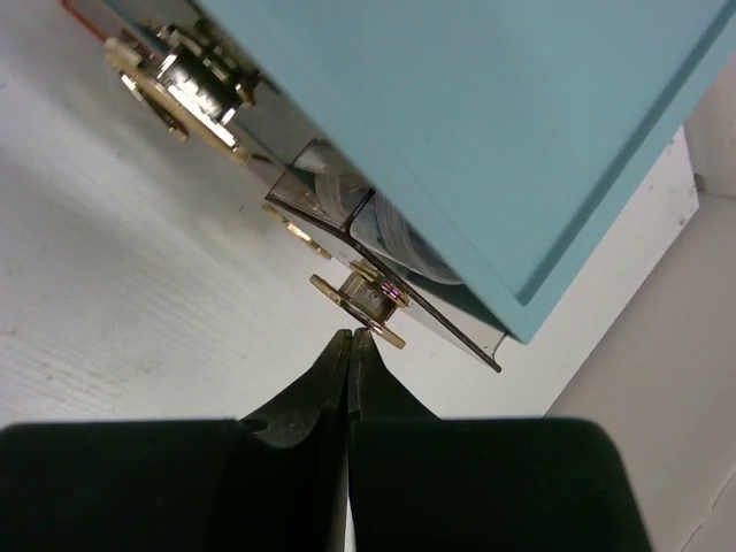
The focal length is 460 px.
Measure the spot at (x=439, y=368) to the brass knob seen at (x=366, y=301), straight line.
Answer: 215 mm
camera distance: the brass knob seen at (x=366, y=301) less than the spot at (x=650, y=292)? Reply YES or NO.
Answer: YES
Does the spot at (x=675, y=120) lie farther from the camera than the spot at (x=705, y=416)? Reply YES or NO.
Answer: NO
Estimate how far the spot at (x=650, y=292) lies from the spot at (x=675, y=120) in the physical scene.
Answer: 380 mm
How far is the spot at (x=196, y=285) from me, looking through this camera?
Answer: 237 mm
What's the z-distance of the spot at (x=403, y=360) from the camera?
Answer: 332 mm
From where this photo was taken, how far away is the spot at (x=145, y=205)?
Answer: 213 mm
